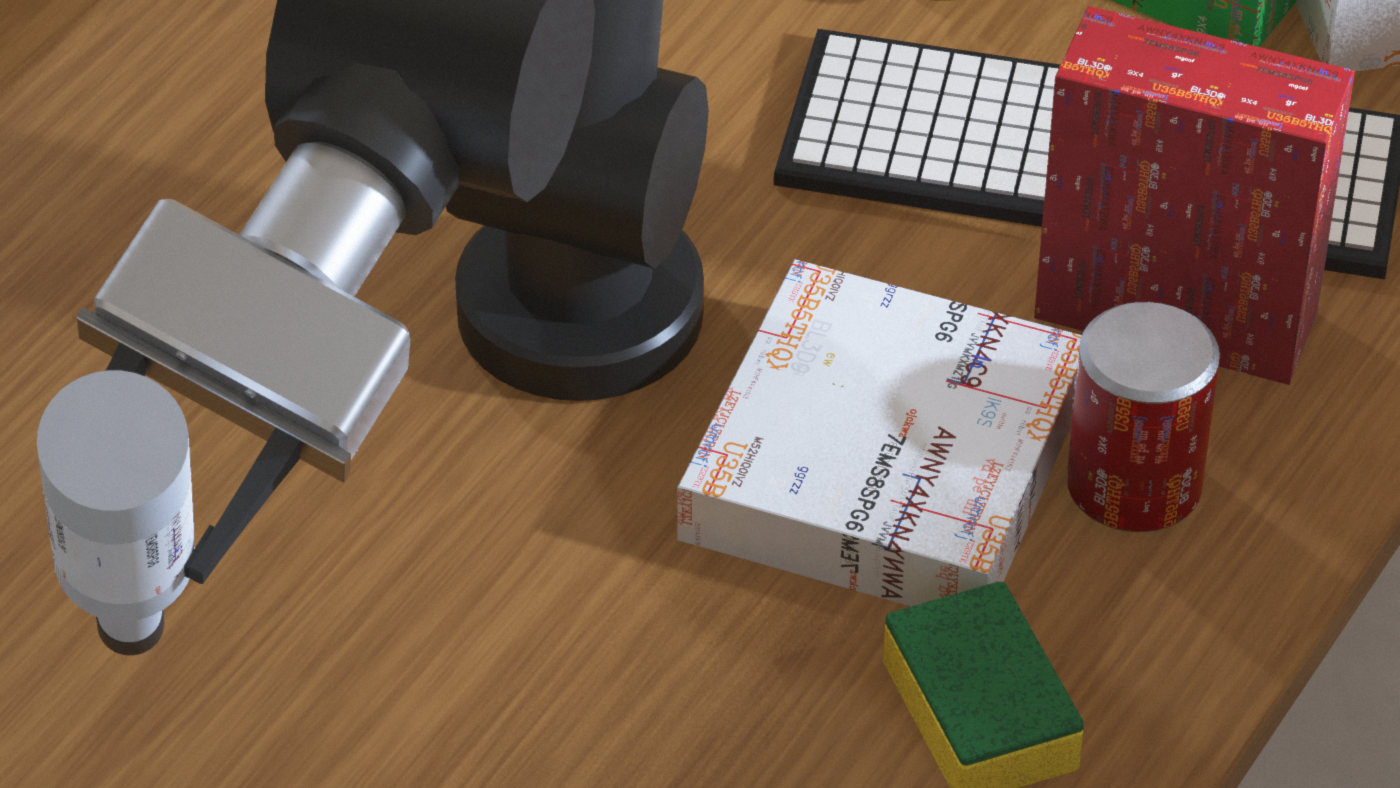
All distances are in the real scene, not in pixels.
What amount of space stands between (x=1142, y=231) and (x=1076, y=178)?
4.8 centimetres

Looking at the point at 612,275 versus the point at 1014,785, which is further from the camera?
the point at 612,275

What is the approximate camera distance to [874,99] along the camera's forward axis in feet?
8.22

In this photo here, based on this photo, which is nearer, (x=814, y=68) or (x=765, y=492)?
(x=765, y=492)

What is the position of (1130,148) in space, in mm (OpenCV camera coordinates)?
(233, -133, 2283)

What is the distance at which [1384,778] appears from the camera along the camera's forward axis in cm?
328.2

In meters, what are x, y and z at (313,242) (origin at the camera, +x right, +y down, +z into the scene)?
(-0.166, -0.065, 1.818)

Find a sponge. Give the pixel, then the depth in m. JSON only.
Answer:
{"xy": [982, 690], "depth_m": 2.162}

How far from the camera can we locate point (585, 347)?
7.659 ft

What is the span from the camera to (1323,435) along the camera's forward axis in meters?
2.34

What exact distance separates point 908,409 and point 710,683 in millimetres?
195

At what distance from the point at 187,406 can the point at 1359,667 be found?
131.1cm

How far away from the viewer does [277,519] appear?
90.26 inches

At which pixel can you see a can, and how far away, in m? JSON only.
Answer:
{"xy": [1142, 416], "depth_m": 2.218}

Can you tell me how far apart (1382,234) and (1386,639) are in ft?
3.30

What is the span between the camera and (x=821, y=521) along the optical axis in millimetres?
2234

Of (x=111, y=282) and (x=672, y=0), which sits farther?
(x=672, y=0)

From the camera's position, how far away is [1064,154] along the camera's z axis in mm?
2303

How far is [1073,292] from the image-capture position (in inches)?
93.46
